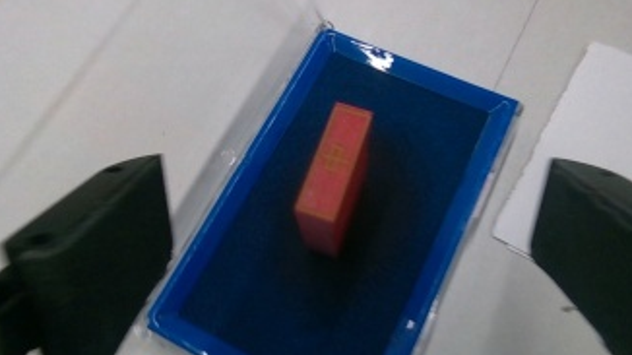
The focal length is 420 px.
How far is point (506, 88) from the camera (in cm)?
17.6
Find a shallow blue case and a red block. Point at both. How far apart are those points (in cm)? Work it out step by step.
Shallow blue case: at (305, 321), depth: about 13.7 cm
Red block: at (336, 173), depth: about 12.2 cm
Difference across the image: about 4.7 cm
Depth difference = 13.7 - 12.2 = 1.5 cm
Straight-line distance = sqrt(difference across the image^2 + depth difference^2) = sqrt(4.7^2 + 1.5^2) = 4.9 cm
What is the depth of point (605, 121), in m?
0.169
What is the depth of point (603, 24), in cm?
18.3
